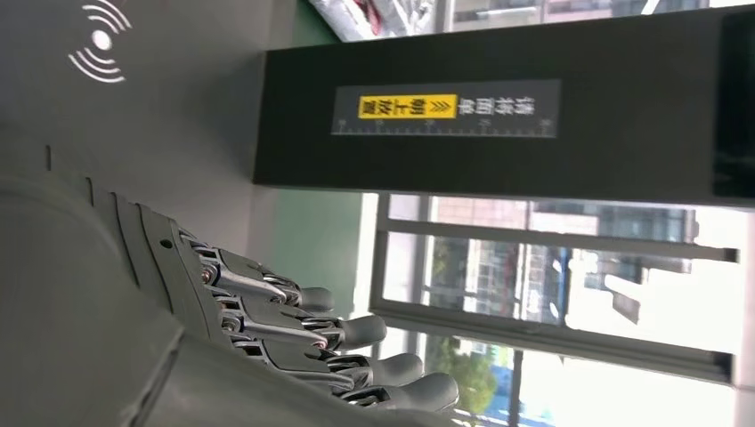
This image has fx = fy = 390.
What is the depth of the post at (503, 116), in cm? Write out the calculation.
True size ≈ 14.5 cm
Edges: (503, 28), (503, 196)
Size in the image = 196 - 28 = 168 px
Depth = focal length × true size / size in the image = 390 × 14.5 / 168 = 33.7 cm
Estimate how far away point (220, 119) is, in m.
0.366
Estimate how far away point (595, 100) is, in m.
0.298
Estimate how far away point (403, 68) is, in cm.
35.9
